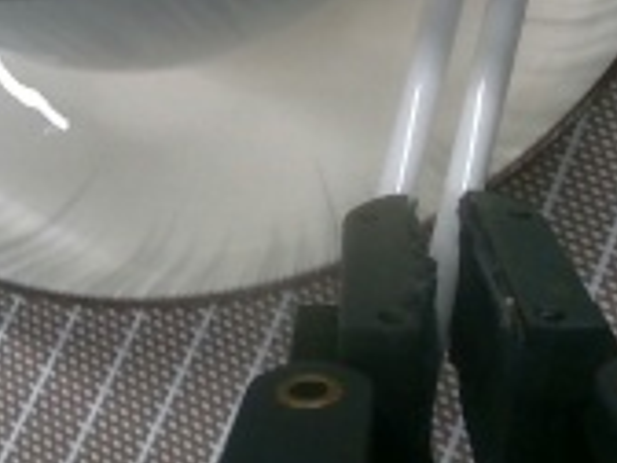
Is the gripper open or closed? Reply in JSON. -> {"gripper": "nearly closed"}
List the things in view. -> Dark gripper jaws, two pale shiny rods, a large round shiny object and a dotted surface with pale stripes.
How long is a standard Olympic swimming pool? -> 50 metres
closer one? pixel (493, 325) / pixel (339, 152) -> pixel (493, 325)
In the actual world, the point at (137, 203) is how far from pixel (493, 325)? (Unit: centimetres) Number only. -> 8.9
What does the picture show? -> A dark gripper is next to two pale, shiny rods over a large round silvery-grey object on a dotted, striped surface.
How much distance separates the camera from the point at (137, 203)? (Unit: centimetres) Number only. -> 15.1
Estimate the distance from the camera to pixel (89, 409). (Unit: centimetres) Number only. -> 15.5
